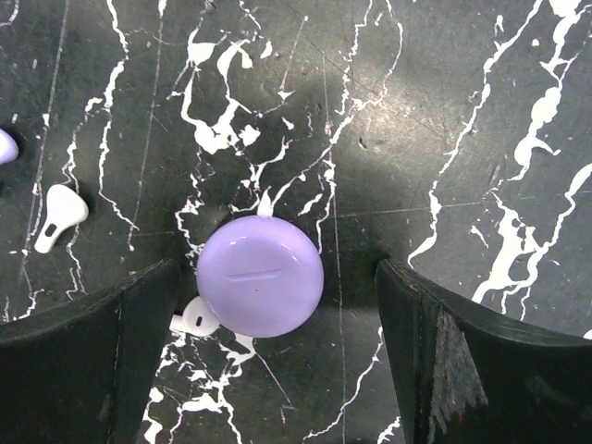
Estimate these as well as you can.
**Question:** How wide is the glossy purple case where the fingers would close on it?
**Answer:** 4.8 cm

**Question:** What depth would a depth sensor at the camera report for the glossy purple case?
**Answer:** 13.3 cm

